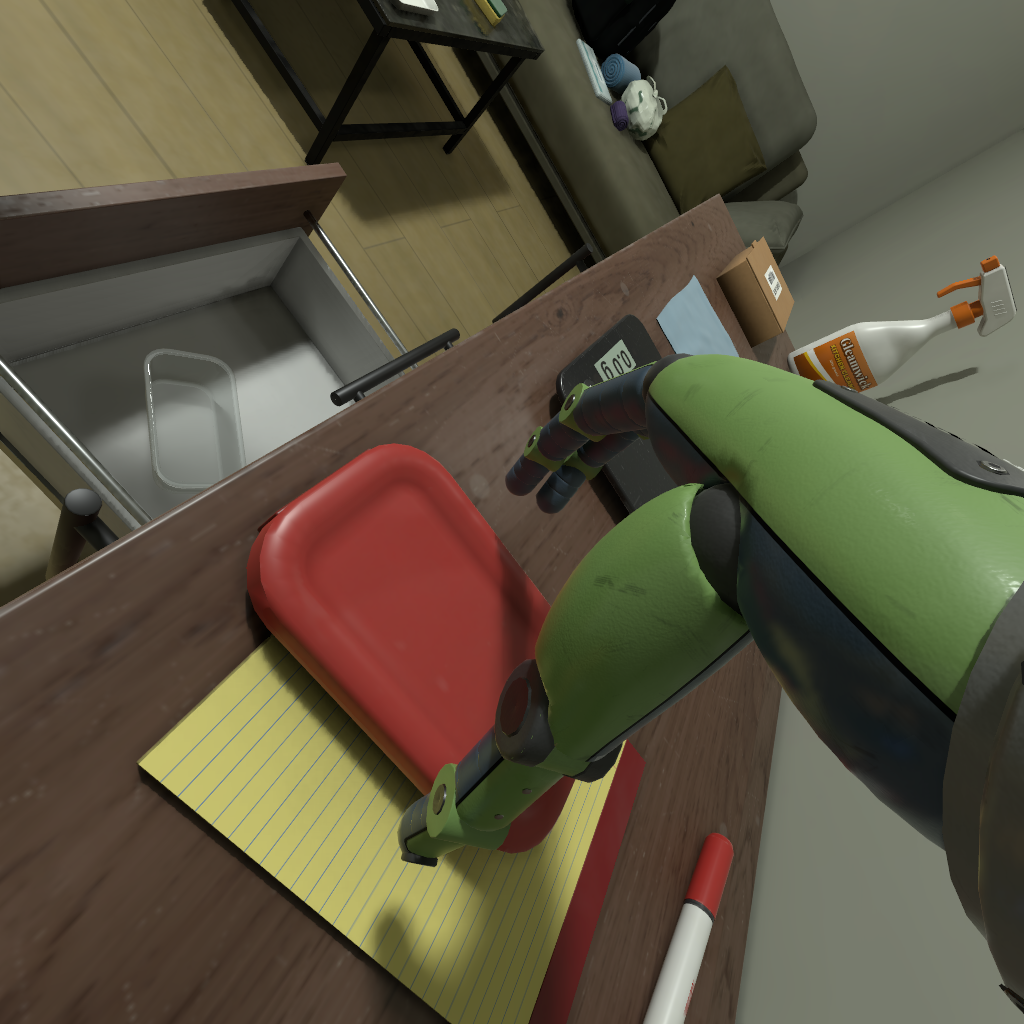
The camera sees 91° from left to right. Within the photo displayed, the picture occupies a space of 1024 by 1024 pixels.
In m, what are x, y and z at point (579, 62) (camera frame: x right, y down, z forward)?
(0.233, -1.555, 1.744)

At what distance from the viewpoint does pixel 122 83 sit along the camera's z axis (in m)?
1.018

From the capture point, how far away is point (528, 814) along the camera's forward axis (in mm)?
203

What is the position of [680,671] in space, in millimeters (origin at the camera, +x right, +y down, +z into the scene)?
(28, 26, 83)

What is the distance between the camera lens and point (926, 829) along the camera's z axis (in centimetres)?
5.5

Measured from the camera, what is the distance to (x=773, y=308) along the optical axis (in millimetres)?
687

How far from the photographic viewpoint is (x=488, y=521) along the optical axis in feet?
0.905

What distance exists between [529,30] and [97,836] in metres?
1.946

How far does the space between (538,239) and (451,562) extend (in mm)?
2075

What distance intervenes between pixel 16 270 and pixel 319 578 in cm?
49.1

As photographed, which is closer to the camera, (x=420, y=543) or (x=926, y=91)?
(x=420, y=543)

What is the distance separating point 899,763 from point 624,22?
2.417 meters

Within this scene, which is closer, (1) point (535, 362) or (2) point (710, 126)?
(1) point (535, 362)

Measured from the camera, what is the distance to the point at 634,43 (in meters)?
1.812

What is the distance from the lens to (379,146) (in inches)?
58.76

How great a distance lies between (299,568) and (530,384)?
212mm

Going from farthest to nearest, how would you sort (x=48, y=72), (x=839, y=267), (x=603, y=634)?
(x=839, y=267) > (x=48, y=72) > (x=603, y=634)

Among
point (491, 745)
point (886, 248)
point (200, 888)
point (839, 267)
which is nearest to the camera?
point (491, 745)

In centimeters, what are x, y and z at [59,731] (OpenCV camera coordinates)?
(-12.7, 6.1, 14.1)

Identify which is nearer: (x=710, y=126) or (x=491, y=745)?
(x=491, y=745)

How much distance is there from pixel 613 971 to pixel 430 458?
26.9 cm

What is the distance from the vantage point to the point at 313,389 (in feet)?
2.440

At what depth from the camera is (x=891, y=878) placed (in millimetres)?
321
